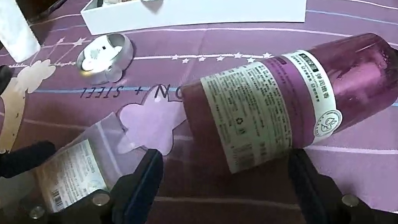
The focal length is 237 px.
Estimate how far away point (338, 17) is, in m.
0.24
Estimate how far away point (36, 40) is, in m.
0.28
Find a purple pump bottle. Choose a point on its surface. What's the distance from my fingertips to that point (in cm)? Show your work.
Where the fingertips would meet: at (226, 158), depth ≈ 12.9 cm
Purple pump bottle: at (296, 97), depth ≈ 10.9 cm
Ahead = object depth - fingertip depth = 10.9 - 12.9 = -2.0 cm
Right of the fingertips ≈ 3.3 cm
Down from the fingertips ≈ -3.4 cm
Distance = √(ahead² + right² + down²) = √((-2.0)² + 3.3² + (-3.4)²) = 5.1 cm
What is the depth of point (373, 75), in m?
0.12
